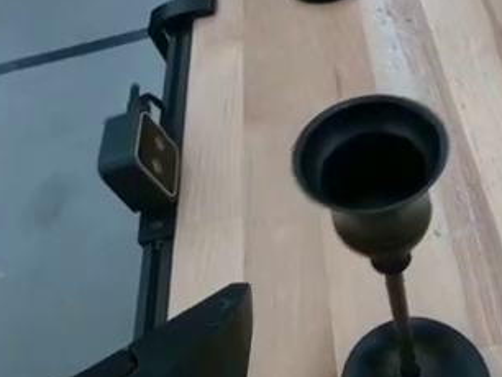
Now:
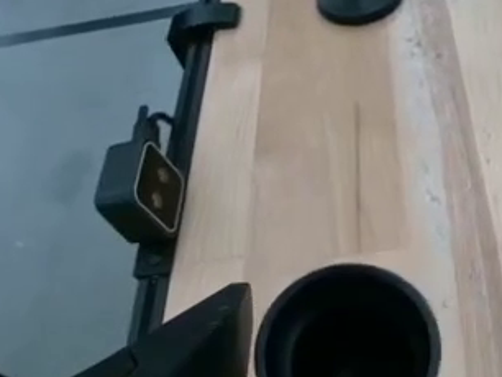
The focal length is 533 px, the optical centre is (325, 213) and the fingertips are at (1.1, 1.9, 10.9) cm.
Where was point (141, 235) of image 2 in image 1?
[144, 200]
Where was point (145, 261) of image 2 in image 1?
[147, 228]
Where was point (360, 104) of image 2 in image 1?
[338, 69]
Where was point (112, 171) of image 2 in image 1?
[111, 140]
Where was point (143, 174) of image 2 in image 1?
[142, 140]
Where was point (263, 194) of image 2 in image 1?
[255, 157]
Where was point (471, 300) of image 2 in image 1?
[460, 226]
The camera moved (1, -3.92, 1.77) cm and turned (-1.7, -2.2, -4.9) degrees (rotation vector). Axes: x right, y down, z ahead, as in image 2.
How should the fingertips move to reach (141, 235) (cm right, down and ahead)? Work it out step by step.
In image 1: (144, 200)
Lens distortion: small
Without the rotation = (144, 200) rotated by (1.7, 2.2, 4.9) degrees = (169, 170)
Parallax in y = 170 - 235 = -65 px
Pixels from centre = 170 - 213 = -43 px
Depth = (focal length * move down - pixels from centre * move ahead) / parallax = (533 * (-3.92) - (-43) * 1.77) / (-65) = (-2089.36 - (-76.11)) / (-65) = -2013.25 / (-65) = 31.0 cm
Right of the camera = (x - centre x) * depth / focal length = (141 - 325) * 31.0 / 533 = -10.7 cm
Down from the camera = (y - centre y) * depth / focal length = (235 - 213) * 31.0 / 533 = 1.3 cm
From the fingertips = (right, down, depth) - fingertips = (-10.7, 1.3, 31.0) - (1.1, 1.9, 10.9) = (-11.8, -0.6, 20.1) cm
Between the fingers? no
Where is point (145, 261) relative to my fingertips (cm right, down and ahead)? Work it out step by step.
In image 1: (147, 228)
Lens distortion: small
Without the rotation = (147, 228) rotated by (1.7, 2.2, 4.9) degrees = (169, 198)
Parallax in y = 198 - 261 = -63 px
Pixels from centre = 198 - 213 = -15 px
Depth = (focal length * move down - pixels from centre * move ahead) / parallax = (533 * (-3.92) - (-15) * 1.77) / (-63) = (-2089.36 - (-26.55)) / (-63) = -2062.81 / (-63) = 32.7 cm
Right of the camera = (x - centre x) * depth / focal length = (145 - 325) * 32.7 / 533 = -11.0 cm
Down from the camera = (y - centre y) * depth / focal length = (261 - 213) * 32.7 / 533 = 2.9 cm
From the fingertips = (right, down, depth) - fingertips = (-11.0, 2.9, 32.7) - (1.1, 1.9, 10.9) = (-12.1, 1.0, 21.8) cm
Between the fingers? no
